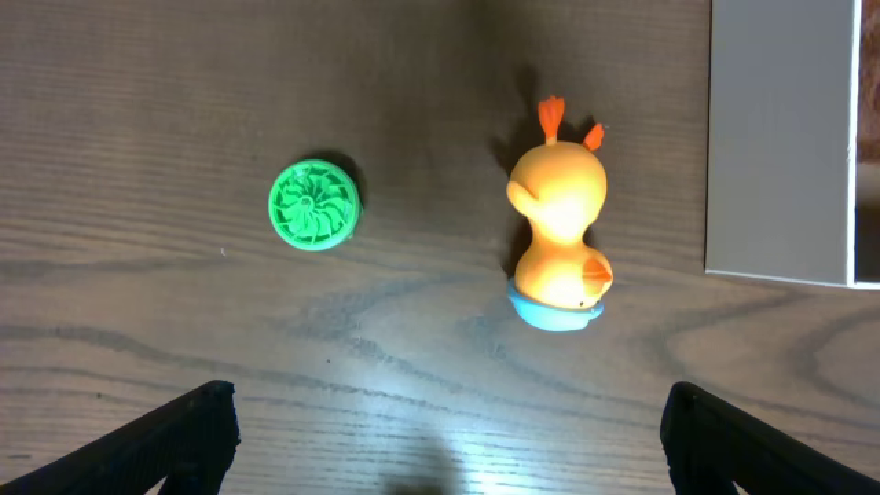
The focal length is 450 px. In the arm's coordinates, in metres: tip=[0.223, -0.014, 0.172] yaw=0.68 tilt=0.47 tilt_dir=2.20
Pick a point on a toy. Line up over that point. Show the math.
Toy: at (557, 186)
Where the gripper would land: (435, 305)
Gap right in the image ≈ 0.063 m
Gap up in the image ≈ 0.069 m
Image right, in the arm's axes = (cos(yaw), sin(yaw)) = (cos(0.68), sin(0.68)) = (0.778, 0.629)
Image up, in the arm's axes = (-sin(yaw), cos(yaw)) = (-0.629, 0.778)
Move = gap right · image right + gap up · image up = 0.063 · (0.778, 0.629) + 0.069 · (-0.629, 0.778) = (0.006, 0.093) m
New position = tip + move = (0.223, -0.014) + (0.006, 0.093) = (0.229, 0.079) m
Distance to move = √(0.006² + 0.093²) = 0.093 m
Lined up before moving (within 0.02 m)? 0.093 ≥ 0.02, so no
